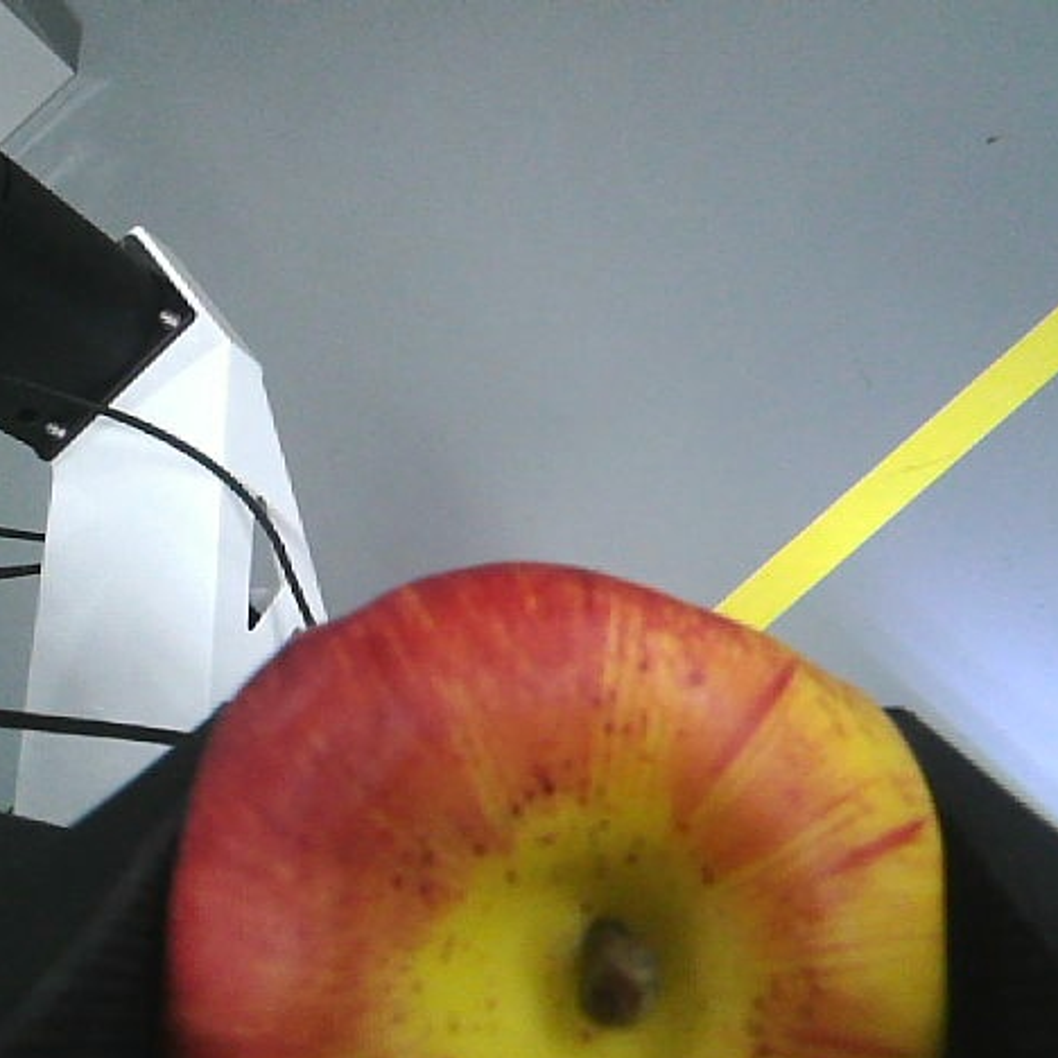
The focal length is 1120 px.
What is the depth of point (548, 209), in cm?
150.9
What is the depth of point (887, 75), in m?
1.387
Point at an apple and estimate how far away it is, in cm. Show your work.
Location: (564, 814)
Edge pixels: (186, 825), (937, 825)
Apparent size = 937 - 186 = 751 px
Actual size ≈ 5.9 cm
Depth = focal length × actual size / apparent size = 1120 × 5.9 / 751 = 8.8 cm
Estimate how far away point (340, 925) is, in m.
0.082
